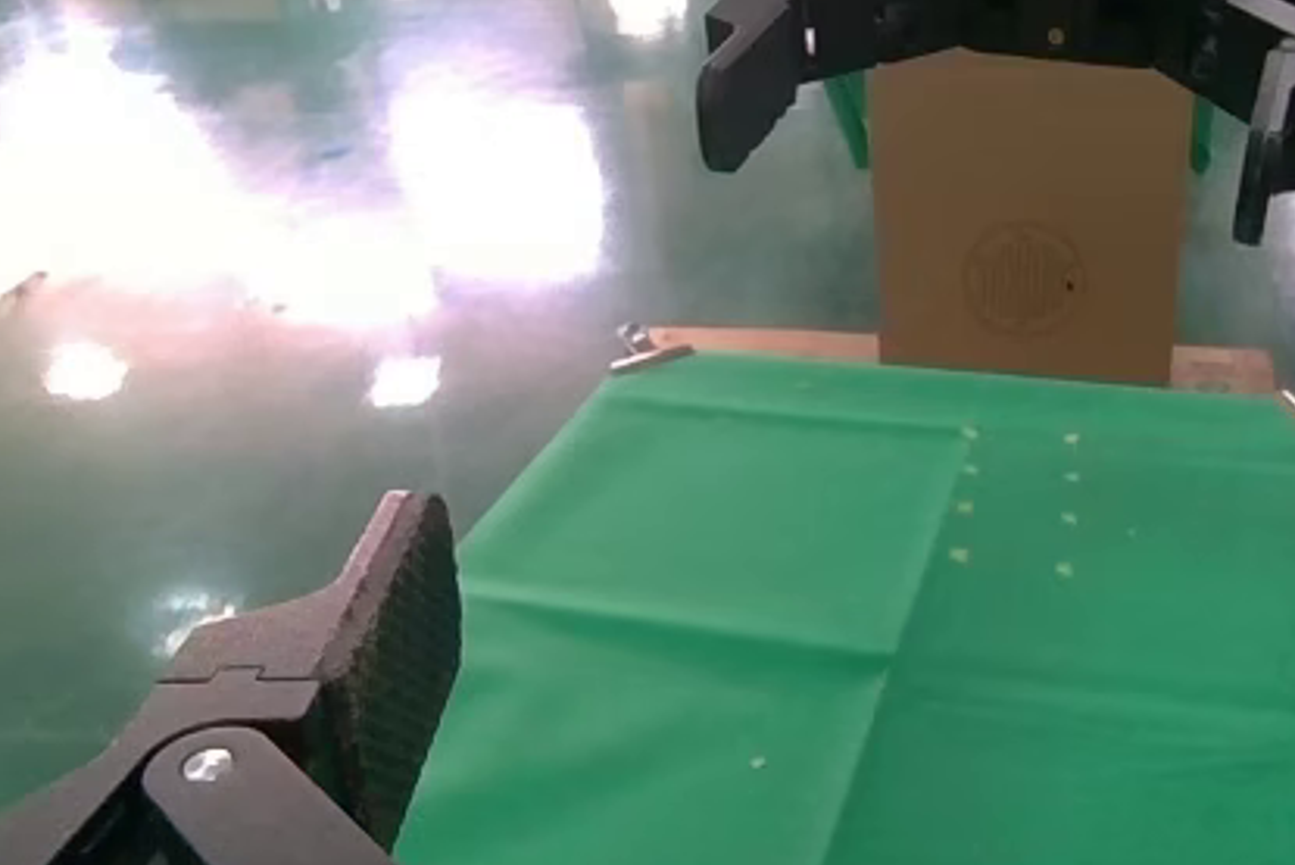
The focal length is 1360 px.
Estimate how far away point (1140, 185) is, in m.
1.642
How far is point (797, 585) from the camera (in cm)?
85.7
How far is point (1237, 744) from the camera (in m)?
0.735
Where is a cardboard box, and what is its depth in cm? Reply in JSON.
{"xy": [1034, 154], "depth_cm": 163.8}
